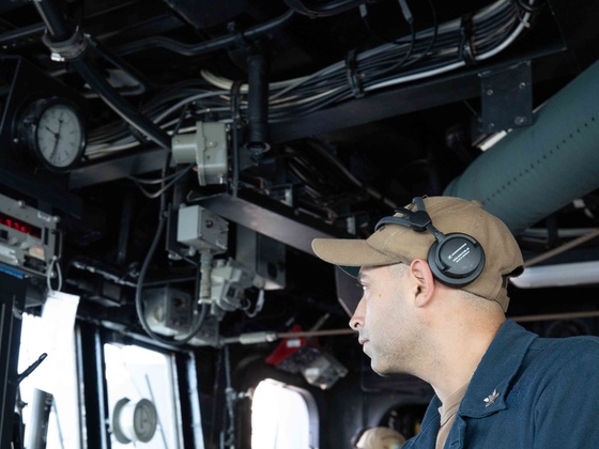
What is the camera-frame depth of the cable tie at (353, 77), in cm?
248.8
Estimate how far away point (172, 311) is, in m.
4.27
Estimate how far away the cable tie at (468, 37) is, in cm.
232.2
